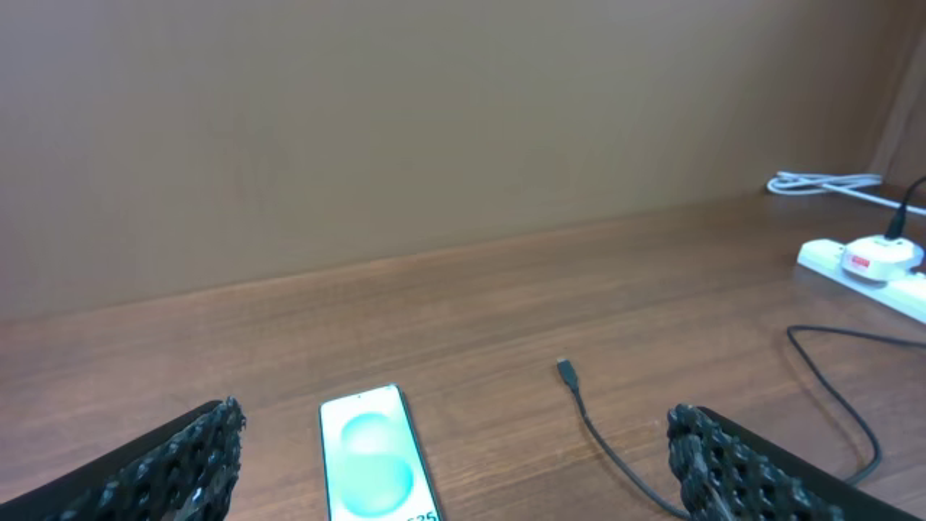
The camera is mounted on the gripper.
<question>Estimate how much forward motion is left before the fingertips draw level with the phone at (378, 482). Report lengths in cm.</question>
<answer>About 15.5 cm along the axis.</answer>
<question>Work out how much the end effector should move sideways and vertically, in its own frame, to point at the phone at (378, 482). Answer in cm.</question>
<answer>Shift 6.0 cm to the left and 21.1 cm down.</answer>
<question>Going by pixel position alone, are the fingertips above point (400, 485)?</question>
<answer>Yes.</answer>
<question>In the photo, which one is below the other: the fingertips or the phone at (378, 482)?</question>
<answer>In the photo, the phone at (378, 482) is below the fingertips.</answer>
